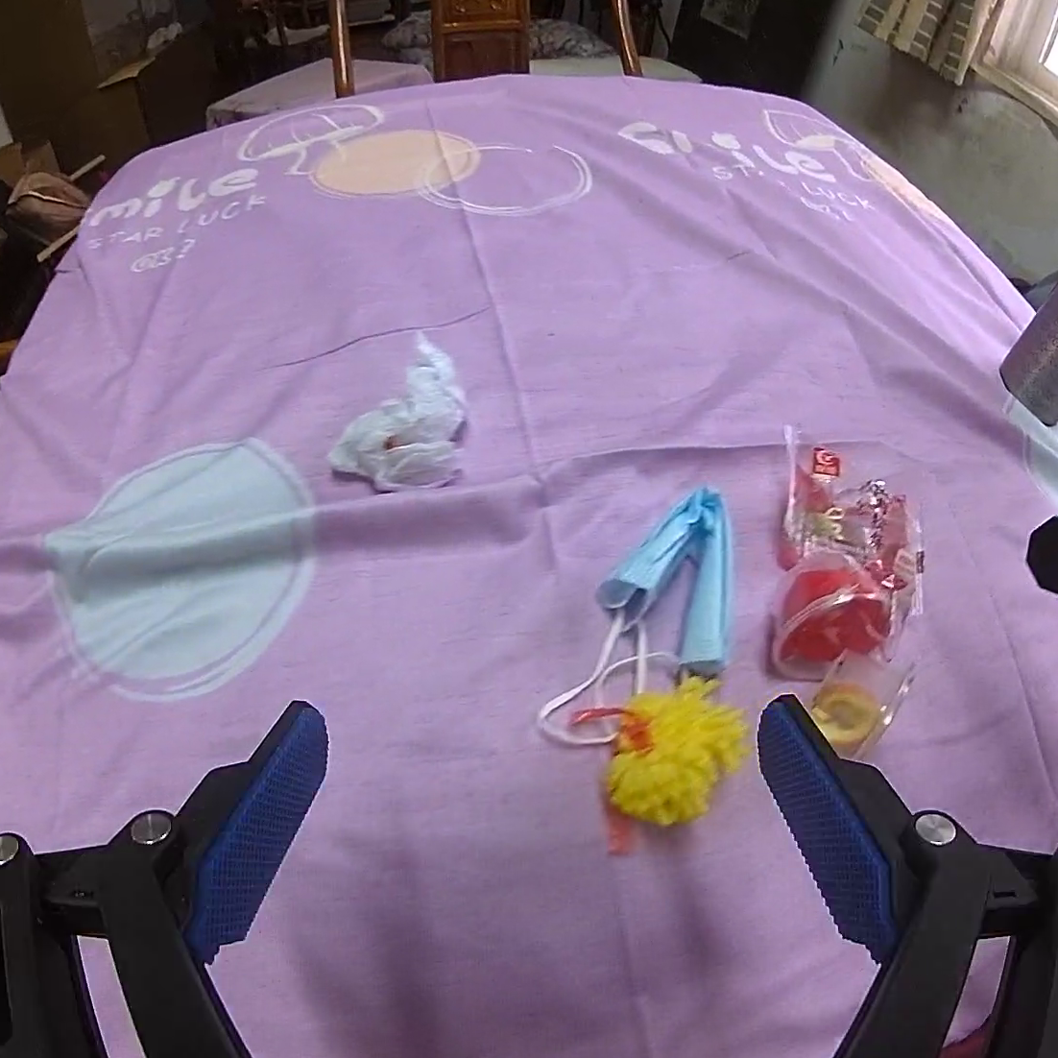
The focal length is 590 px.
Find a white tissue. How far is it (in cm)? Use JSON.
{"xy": [400, 444], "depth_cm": 25.4}
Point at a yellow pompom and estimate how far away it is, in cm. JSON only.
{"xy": [678, 738], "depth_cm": 18.3}
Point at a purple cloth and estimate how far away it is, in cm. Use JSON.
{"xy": [651, 275], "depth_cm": 36.1}
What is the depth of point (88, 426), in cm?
27.8
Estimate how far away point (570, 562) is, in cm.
25.4
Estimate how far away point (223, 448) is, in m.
0.276
